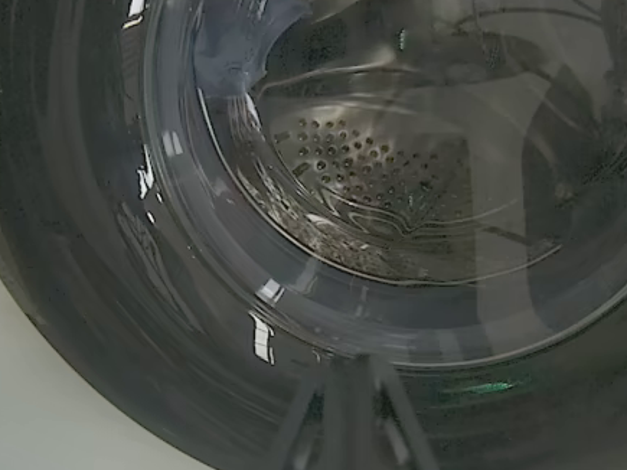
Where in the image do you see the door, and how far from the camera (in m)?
[26, 179], 0.353 m

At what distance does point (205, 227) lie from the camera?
0.395 meters

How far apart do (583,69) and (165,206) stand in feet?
0.739

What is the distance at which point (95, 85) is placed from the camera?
342 millimetres

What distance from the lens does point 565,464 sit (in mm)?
375

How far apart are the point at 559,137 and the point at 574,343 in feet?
0.368

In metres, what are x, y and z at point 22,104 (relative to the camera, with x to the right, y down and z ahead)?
(-0.136, -0.061, 0.338)

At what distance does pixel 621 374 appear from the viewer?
0.363 meters

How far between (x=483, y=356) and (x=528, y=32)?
0.178 metres

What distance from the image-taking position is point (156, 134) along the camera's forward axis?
36.9 cm

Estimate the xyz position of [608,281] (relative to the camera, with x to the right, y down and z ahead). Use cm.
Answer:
(15.7, 2.5, 36.4)

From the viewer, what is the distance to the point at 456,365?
396 millimetres

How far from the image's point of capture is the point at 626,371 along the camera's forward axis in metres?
0.362

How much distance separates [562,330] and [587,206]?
70 mm

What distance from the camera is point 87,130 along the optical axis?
34.7 cm
